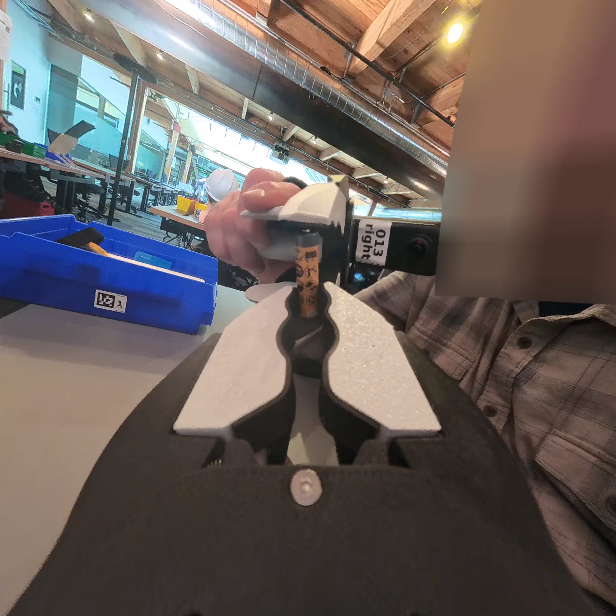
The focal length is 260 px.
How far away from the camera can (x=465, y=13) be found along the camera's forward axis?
100.36 inches

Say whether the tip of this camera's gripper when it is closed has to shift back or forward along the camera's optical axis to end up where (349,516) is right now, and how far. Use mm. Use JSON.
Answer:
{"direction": "back", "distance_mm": 98}

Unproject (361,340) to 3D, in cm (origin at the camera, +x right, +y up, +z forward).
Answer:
(1.8, -1.1, 9.0)

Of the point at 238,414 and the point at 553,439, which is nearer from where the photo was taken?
the point at 238,414

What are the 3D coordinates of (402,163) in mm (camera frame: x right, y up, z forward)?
(1615, 2478, 4432)

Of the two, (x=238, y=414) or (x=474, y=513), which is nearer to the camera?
(x=474, y=513)

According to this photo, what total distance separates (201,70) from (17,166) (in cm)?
261.9

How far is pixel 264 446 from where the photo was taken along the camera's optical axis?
0.243 feet

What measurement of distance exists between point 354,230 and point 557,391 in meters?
0.25

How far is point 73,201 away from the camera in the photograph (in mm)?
3284

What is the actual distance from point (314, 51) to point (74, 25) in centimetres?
480.3

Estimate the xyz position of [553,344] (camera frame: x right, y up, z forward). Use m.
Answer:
(0.253, -0.038, 0.267)

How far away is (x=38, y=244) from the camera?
34.0 centimetres

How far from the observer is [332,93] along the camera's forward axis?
334.2cm

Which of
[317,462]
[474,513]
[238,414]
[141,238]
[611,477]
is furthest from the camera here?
[141,238]

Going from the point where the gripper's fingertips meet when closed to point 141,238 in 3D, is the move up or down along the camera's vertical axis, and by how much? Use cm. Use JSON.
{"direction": "up", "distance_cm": 13.7}

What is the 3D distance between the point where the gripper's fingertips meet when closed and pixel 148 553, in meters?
0.12

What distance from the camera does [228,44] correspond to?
10.779 feet

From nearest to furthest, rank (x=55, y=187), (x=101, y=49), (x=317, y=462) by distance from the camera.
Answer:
(x=317, y=462), (x=55, y=187), (x=101, y=49)

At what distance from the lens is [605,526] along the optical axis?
203 millimetres

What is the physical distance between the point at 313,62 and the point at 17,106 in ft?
17.64

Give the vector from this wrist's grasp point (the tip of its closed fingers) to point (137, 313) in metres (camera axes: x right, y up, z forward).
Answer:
(-0.275, -0.020, 0.274)

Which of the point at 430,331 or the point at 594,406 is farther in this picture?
the point at 430,331

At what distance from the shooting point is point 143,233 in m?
4.36

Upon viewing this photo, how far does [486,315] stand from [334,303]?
30.5cm

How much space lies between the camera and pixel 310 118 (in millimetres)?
3888

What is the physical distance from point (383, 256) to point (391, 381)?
179mm
